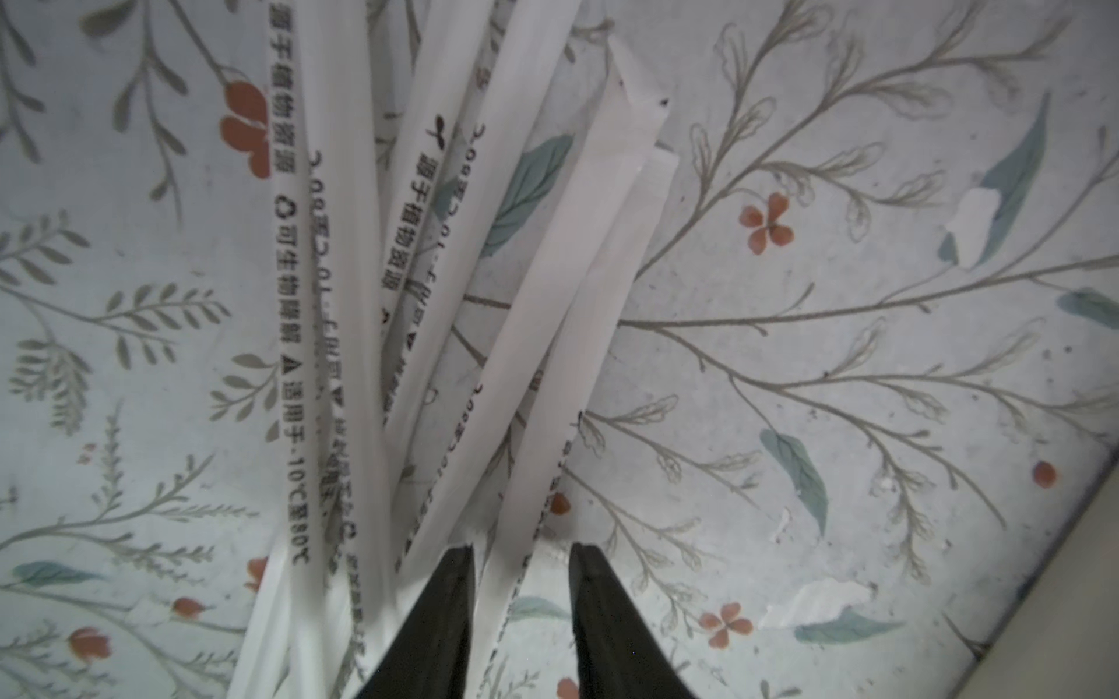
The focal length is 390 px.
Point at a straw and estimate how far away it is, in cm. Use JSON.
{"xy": [584, 336], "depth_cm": 8.9}
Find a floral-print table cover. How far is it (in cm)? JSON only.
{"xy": [852, 411], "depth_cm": 9.6}
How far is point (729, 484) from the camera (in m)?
0.099
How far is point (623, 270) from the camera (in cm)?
8.6
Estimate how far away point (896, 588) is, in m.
0.108
